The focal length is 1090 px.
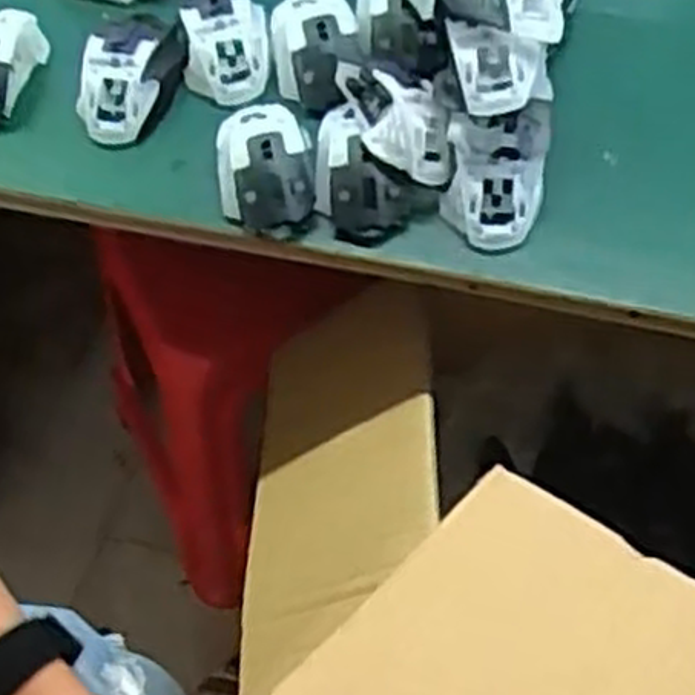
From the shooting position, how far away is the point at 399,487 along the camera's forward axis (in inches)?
31.75

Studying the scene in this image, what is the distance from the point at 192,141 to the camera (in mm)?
848

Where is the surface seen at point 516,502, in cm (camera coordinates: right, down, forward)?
(8.5, 8.0, 55.9)

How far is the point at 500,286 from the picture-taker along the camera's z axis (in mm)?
783

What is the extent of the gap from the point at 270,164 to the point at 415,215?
0.11 meters

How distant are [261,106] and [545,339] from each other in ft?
1.08

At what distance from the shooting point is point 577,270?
77.3 cm

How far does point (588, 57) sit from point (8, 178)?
1.450 ft

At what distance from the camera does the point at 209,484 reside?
47.91 inches

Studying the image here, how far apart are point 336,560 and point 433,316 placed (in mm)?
265

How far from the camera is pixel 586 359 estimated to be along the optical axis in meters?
0.98

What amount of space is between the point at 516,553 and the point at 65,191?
459 mm

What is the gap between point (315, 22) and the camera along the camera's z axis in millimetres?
843

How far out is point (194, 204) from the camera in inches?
31.73

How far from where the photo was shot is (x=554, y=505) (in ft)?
1.83

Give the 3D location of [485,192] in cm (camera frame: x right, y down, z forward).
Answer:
(9.3, -10.4, 77.6)

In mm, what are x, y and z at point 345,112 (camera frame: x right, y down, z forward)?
(-3, -168, 819)
